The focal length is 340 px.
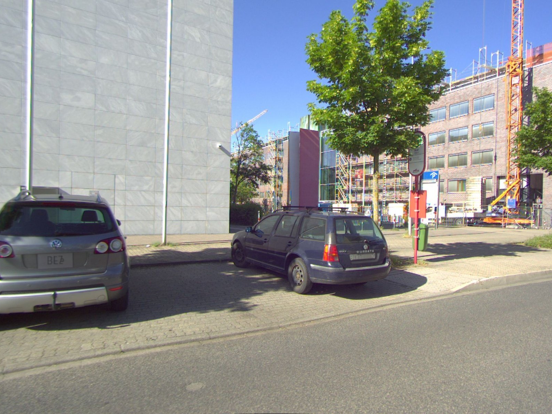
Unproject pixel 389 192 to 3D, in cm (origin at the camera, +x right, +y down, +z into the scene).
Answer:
(1748, -214, 5260)

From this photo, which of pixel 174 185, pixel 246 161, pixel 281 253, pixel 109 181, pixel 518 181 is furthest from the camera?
pixel 246 161

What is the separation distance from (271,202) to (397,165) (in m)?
28.0

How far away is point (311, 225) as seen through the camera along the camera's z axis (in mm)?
6506

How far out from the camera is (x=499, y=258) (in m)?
10.2

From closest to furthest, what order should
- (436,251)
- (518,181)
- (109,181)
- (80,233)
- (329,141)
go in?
(80,233)
(329,141)
(436,251)
(109,181)
(518,181)

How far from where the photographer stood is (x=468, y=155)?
4237 cm

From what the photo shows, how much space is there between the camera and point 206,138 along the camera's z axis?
1558cm

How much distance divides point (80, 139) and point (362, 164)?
46.3 m

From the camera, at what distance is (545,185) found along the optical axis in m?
35.3

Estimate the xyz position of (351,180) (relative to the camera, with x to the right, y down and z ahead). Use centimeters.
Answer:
(1321, -446, 6009)

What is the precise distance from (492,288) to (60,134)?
1428 cm

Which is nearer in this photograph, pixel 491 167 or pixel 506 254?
pixel 506 254

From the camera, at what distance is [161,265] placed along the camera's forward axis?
7729mm

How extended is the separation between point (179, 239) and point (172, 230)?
3.01 m

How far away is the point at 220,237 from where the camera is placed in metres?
12.5

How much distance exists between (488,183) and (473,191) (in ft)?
20.8

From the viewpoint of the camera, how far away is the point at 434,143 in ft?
152

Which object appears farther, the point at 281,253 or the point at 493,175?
the point at 493,175

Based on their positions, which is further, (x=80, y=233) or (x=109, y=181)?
(x=109, y=181)

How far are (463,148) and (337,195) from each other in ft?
74.4

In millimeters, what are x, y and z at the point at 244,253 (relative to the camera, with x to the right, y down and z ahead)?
(-770, 1083, 8191)

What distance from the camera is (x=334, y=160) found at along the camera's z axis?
6052 centimetres
